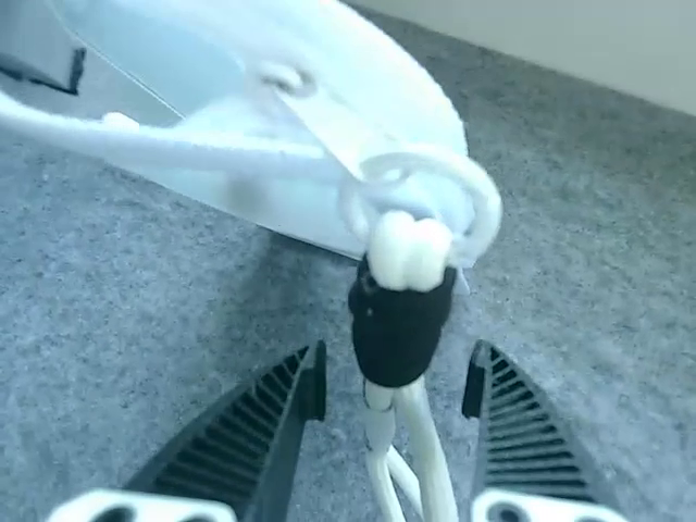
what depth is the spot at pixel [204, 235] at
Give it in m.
0.289 m
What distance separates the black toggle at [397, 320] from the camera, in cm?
10.6 cm
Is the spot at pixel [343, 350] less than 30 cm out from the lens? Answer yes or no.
Yes
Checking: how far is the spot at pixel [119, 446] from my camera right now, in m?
0.213 m
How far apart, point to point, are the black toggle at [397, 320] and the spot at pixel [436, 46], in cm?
38.4 cm
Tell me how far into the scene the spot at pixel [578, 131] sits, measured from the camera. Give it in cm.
35.3 cm
